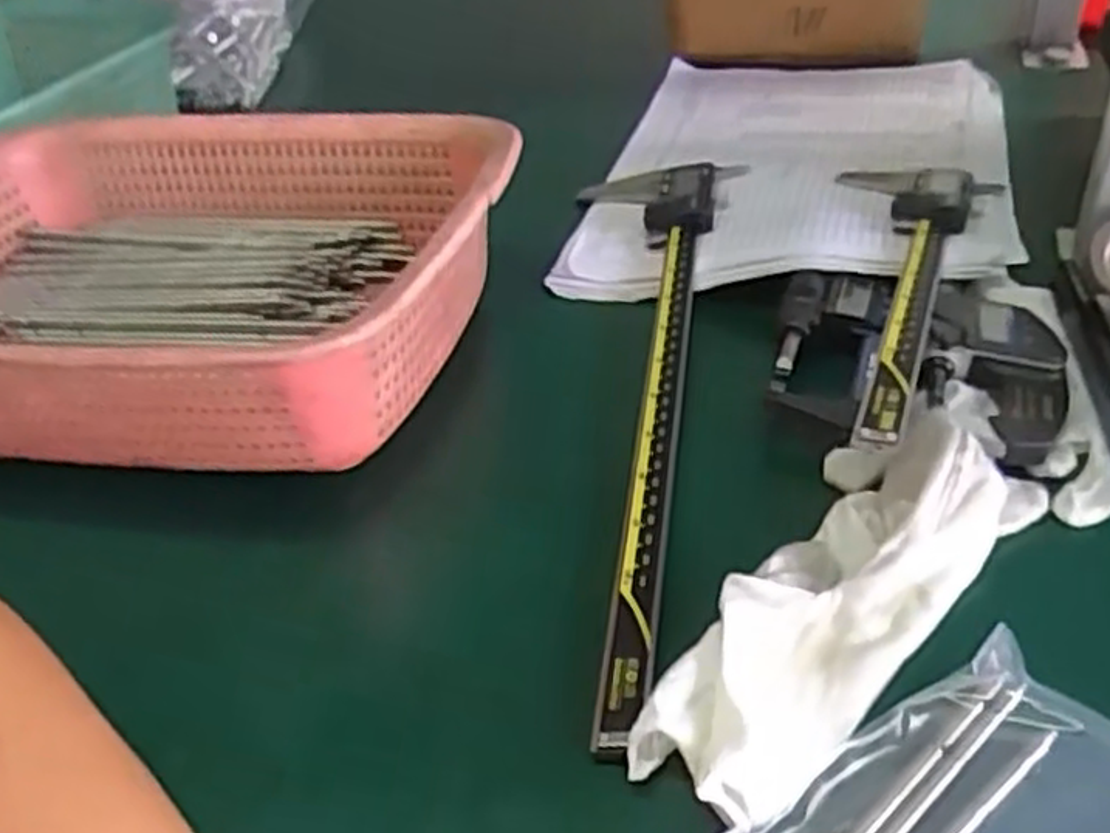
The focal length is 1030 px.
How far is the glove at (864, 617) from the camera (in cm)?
33.0
